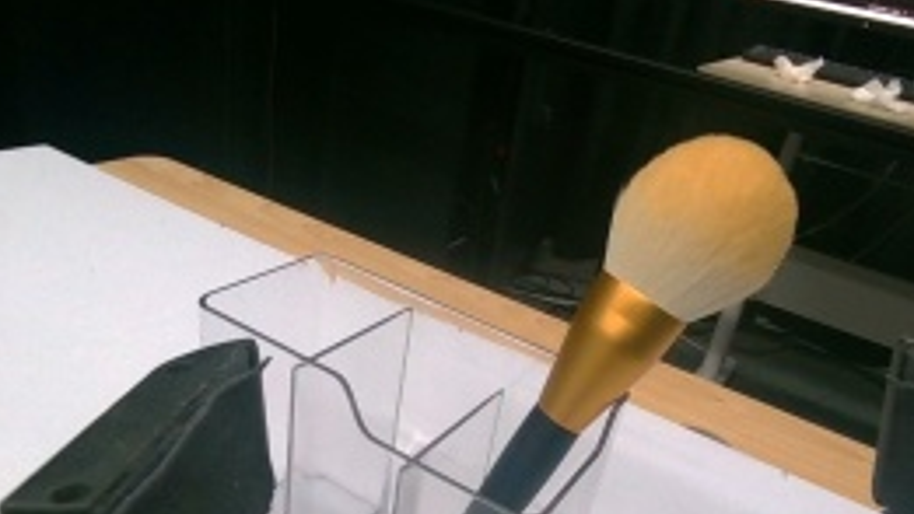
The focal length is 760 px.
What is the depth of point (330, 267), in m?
0.280
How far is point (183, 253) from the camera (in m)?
0.491
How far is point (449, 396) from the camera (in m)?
0.276
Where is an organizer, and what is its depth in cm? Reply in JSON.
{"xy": [397, 382], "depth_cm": 28.0}
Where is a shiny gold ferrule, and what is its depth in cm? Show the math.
Pixel: (625, 330)
Edges: (557, 422), (643, 299)
Size in the image = √((643 - 557)² + (422 - 299)²) = 150 px
Real size ≈ 4.5 cm
Distance from the camera = focal length · real size / size in the image = 760 · 4.5 / 150 = 22.8 cm
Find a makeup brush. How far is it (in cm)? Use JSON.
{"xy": [709, 204], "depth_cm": 20.5}
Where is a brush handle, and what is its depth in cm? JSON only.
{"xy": [544, 442], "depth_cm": 23.1}
